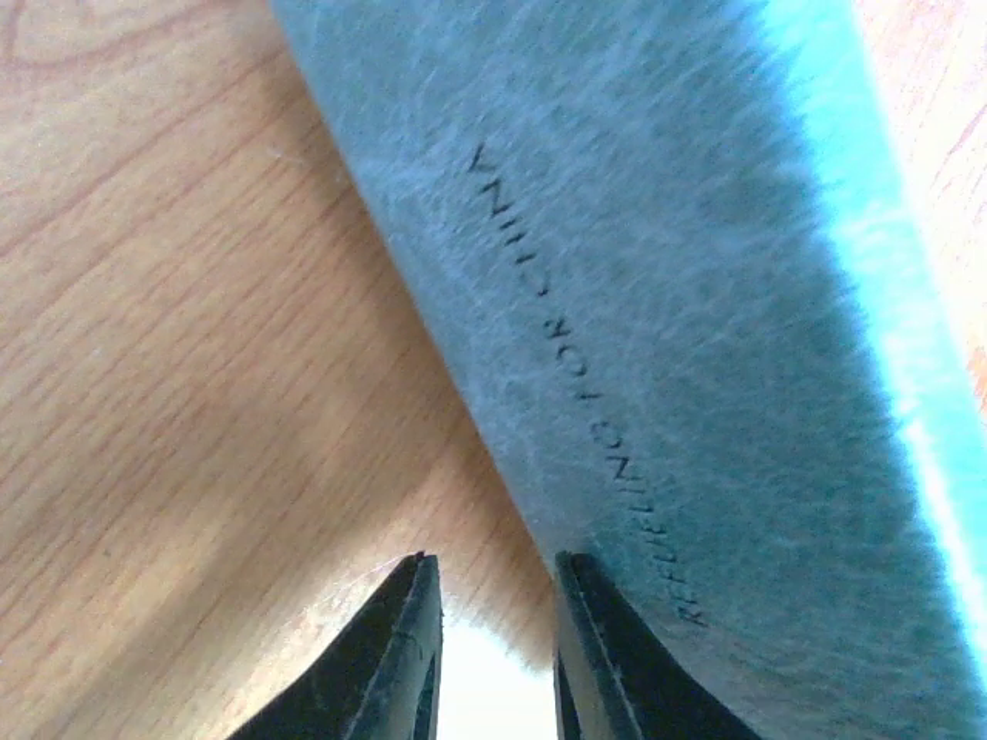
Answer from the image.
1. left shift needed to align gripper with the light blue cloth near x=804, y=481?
nope
